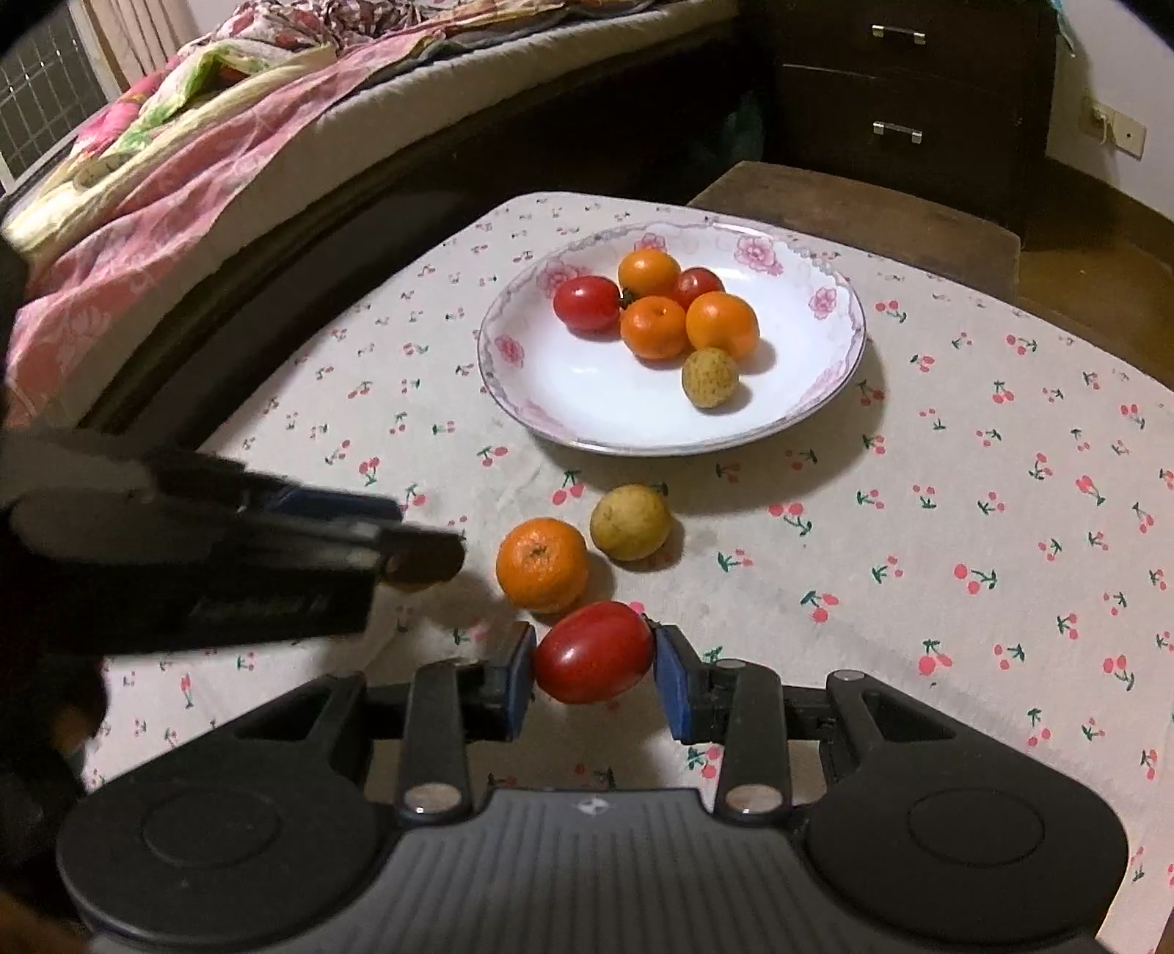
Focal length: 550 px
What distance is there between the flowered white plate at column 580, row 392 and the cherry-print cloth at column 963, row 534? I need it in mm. ~187 mm
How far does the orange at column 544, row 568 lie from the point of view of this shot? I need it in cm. ~18.8 cm
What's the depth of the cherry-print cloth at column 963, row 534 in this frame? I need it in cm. ~18.5 cm
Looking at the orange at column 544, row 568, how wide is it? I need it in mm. ~33 mm
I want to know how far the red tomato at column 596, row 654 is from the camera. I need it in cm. ~13.4 cm
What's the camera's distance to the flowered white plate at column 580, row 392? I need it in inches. ~10.3 in
